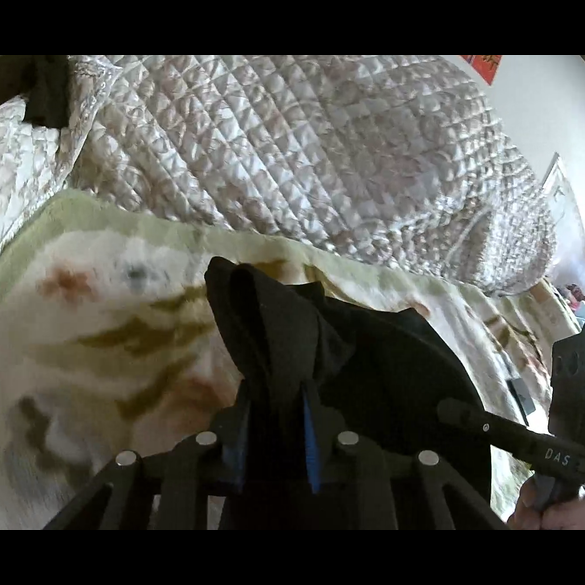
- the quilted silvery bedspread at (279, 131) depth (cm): 36.2
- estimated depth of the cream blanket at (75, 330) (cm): 16.8
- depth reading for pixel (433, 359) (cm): 17.8
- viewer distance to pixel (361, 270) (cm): 45.6
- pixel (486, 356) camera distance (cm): 39.2
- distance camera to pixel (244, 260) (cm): 34.8
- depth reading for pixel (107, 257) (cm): 24.5
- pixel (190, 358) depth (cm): 21.3
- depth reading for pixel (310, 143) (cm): 38.4
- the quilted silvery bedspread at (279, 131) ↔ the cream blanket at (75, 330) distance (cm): 37.9
